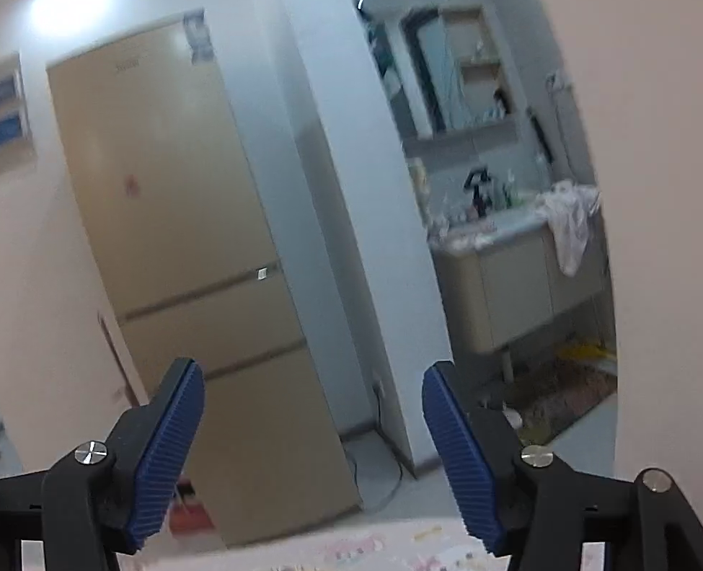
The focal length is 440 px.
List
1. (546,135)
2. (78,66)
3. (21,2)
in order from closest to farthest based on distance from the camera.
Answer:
(78,66) < (21,2) < (546,135)

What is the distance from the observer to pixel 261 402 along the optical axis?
51.07 inches

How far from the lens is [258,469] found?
4.360 ft

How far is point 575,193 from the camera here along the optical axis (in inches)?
62.17

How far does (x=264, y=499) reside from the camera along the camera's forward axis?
1.35 m

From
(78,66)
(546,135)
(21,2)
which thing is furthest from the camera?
(546,135)

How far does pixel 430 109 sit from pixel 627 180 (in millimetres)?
1618

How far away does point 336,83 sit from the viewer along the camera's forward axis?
1.30 metres

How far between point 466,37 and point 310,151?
1.04 m

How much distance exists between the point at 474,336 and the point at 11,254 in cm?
188.0

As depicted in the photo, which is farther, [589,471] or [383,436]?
[383,436]

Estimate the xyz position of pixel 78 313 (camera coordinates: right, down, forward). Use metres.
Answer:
(-1.089, 0.130, 1.541)

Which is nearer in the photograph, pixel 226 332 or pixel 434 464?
pixel 226 332

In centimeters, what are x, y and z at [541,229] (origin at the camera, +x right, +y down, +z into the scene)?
(72.6, -20.0, 156.5)

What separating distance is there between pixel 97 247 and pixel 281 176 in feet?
2.73

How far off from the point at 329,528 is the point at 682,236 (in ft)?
4.85

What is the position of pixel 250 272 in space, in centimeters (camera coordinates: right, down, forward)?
(-28.6, -3.7, 123.9)

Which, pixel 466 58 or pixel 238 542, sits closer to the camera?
pixel 238 542

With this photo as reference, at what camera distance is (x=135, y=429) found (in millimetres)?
88

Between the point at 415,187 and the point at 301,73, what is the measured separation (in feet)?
1.78

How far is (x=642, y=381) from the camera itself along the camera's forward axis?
0.45 m

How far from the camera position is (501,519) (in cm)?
7.6

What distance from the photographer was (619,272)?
1.450 ft
